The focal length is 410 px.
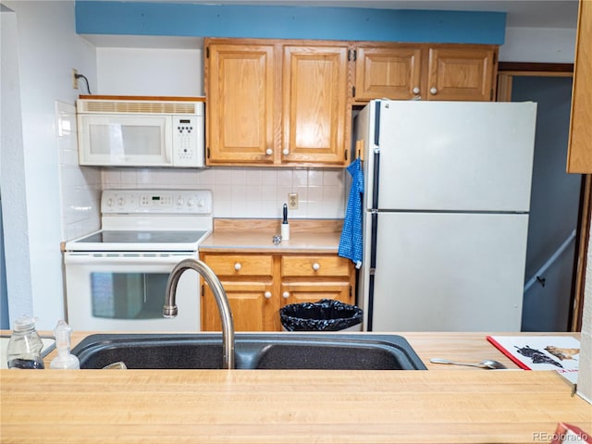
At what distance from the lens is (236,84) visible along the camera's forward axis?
250 centimetres

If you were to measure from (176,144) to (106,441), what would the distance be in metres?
2.21

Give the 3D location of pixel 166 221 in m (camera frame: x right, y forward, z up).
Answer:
(-0.90, 2.84, 0.00)

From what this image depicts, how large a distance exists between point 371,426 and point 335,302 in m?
1.47

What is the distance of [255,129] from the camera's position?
2537 mm

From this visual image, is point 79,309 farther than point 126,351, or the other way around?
point 79,309

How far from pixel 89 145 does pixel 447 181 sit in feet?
6.89

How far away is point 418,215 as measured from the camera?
220 centimetres

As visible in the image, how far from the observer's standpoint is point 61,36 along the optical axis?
228 centimetres

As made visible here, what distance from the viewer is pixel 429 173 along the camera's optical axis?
2.17 meters

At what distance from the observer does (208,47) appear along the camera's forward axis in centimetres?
248

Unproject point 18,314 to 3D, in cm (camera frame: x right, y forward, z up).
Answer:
(-137, 201, -46)

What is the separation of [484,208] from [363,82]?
104 centimetres

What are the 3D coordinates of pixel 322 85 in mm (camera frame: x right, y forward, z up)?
(162, 2508, 839)

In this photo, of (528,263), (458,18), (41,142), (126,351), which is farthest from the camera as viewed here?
(528,263)

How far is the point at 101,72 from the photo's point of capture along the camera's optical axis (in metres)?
2.78

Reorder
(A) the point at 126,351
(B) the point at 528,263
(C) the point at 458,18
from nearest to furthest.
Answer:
1. (A) the point at 126,351
2. (C) the point at 458,18
3. (B) the point at 528,263

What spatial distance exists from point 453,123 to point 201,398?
2004 mm

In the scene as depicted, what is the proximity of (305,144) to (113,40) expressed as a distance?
1402 millimetres

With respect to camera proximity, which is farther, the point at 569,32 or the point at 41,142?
the point at 569,32

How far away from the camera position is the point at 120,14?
2457mm

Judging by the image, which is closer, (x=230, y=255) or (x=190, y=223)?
(x=230, y=255)

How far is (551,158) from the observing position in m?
3.33
